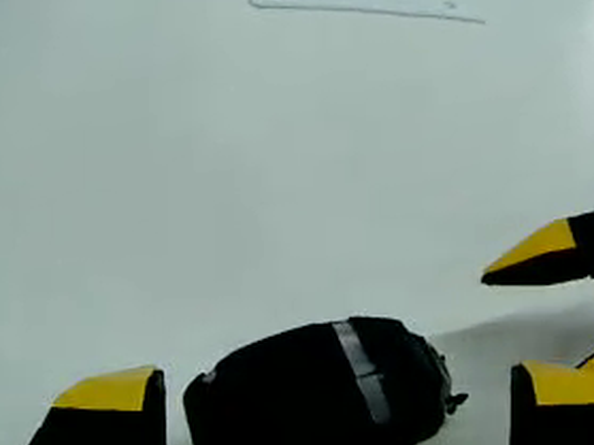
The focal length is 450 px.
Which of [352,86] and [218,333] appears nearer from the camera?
[218,333]

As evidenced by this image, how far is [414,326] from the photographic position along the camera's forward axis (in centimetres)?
22.1

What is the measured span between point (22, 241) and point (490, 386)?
10.06 inches

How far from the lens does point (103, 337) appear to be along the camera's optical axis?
0.195m

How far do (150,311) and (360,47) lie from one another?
30.1 centimetres

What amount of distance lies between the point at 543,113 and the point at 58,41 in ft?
1.478

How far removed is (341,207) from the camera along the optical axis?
26.5cm

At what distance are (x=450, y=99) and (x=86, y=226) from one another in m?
0.298

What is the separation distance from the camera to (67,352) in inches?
7.36

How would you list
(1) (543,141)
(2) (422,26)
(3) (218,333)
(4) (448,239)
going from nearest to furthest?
(3) (218,333) < (4) (448,239) < (1) (543,141) < (2) (422,26)

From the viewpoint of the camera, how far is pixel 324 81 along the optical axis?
0.345 m

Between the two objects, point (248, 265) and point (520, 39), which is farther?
point (520, 39)

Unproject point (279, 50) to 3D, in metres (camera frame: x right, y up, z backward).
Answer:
(-0.017, 0.147, -0.367)

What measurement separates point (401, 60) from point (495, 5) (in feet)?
0.931

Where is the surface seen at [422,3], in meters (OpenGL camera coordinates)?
(0.150, 0.266, -0.487)

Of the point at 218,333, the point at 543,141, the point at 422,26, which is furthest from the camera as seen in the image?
the point at 422,26

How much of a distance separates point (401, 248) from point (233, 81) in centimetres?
17.9

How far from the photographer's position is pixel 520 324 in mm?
226

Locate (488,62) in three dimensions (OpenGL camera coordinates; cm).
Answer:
(19.7, 16.2, -41.3)

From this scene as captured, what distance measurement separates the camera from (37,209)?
231 mm

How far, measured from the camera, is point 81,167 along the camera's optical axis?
0.839 feet

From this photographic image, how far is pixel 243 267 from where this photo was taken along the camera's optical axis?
0.231 meters

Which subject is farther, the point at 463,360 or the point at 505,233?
the point at 505,233
